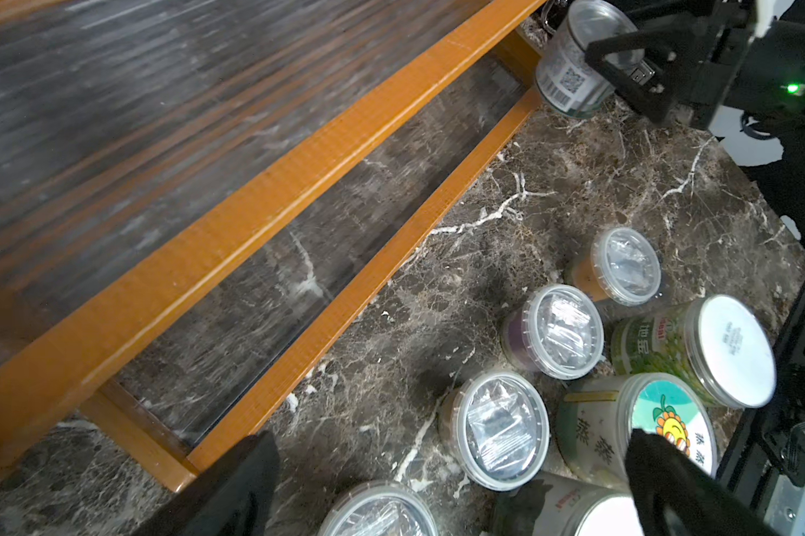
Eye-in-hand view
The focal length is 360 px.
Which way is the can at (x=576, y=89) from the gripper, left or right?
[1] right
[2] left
[1]
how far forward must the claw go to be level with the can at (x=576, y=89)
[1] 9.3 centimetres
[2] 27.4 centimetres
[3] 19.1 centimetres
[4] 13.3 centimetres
[2]
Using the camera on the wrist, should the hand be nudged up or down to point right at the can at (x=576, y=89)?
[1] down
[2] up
[2]
